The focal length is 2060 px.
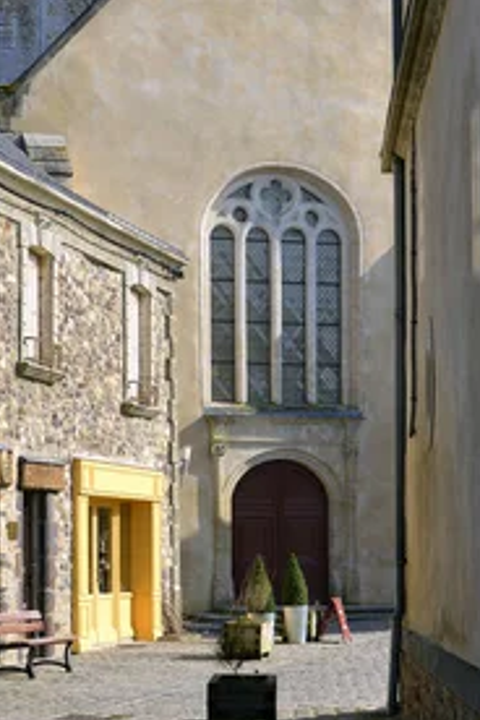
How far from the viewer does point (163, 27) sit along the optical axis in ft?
109

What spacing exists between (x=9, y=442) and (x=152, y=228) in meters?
10.9

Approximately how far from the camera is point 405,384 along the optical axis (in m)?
15.7

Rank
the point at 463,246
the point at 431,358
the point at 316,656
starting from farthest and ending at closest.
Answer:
the point at 316,656
the point at 431,358
the point at 463,246

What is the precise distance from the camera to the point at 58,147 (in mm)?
31832

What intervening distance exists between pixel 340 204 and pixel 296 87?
2.06 meters

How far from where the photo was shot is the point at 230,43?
33.5 meters

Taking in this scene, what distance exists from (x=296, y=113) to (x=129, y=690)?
16.2m

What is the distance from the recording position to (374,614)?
32496 millimetres

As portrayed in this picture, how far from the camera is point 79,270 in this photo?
25.4 meters

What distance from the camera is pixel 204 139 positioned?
33295mm

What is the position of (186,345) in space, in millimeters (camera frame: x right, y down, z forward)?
(-850, -229, 32730)

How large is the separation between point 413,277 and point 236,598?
58.9 ft

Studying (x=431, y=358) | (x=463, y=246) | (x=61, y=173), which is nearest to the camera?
(x=463, y=246)

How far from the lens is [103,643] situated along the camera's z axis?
25.9 m

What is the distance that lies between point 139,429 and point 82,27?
27.2ft

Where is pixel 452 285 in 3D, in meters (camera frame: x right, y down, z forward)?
(1.11, -0.39, 10.80)

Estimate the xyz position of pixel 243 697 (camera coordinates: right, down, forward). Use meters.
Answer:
(0.02, 2.19, 13.49)

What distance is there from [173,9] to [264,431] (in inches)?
278

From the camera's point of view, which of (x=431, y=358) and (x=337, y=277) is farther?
(x=337, y=277)

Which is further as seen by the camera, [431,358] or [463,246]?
[431,358]

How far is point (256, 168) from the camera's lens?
110 ft
